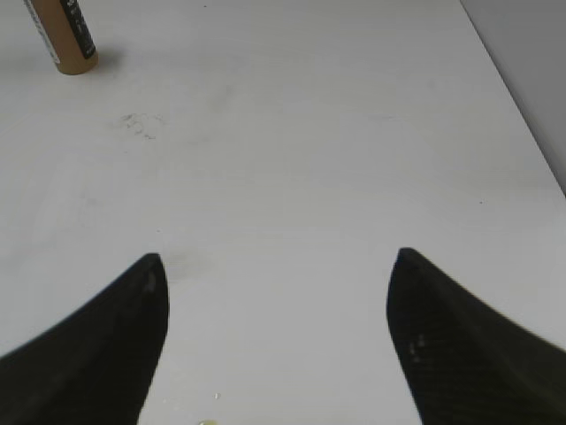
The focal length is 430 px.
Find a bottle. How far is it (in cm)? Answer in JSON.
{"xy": [57, 18], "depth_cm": 46.6}
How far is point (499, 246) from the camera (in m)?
0.38
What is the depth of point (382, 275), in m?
0.36
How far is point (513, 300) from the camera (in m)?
0.35
